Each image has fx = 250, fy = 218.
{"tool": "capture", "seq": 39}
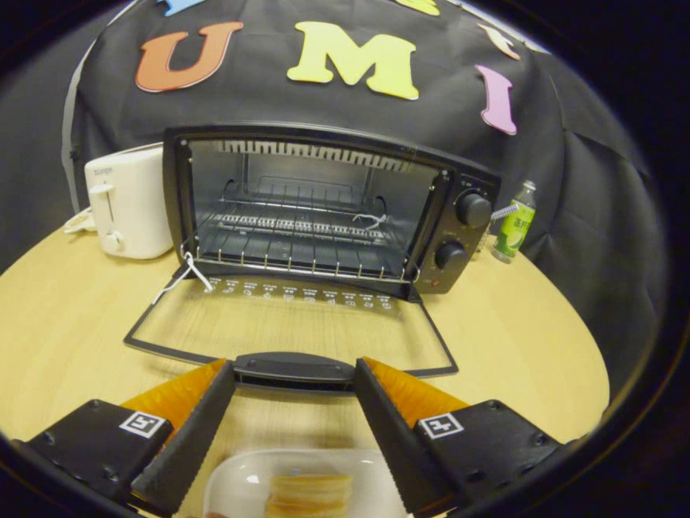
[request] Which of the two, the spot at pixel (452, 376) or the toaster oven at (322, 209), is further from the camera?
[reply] The toaster oven at (322, 209)
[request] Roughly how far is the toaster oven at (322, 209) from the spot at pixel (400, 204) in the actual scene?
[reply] 0.17 m
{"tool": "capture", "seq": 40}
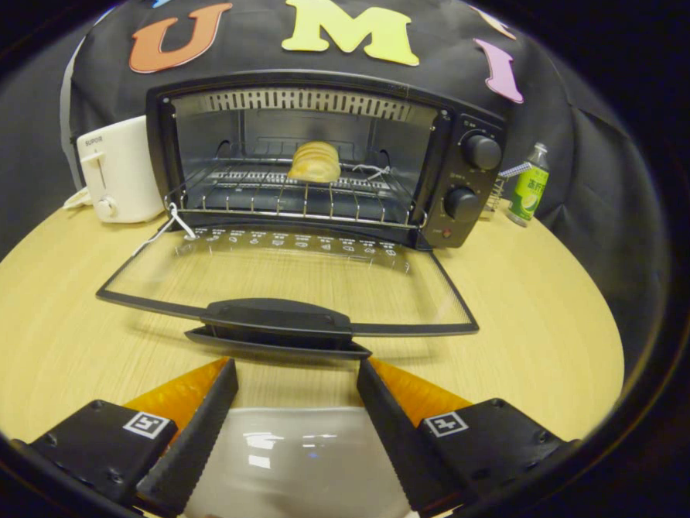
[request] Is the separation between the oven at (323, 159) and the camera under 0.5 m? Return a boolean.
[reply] True
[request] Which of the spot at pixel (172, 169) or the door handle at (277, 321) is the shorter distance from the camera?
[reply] The door handle at (277, 321)
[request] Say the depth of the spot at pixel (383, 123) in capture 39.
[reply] 0.59 m
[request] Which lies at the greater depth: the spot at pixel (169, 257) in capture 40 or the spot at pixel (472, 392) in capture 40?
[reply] The spot at pixel (169, 257) in capture 40
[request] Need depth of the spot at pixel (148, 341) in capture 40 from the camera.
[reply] 0.13 m
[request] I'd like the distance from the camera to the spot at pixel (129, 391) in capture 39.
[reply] 0.11 m
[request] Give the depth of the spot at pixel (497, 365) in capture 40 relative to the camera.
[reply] 0.16 m
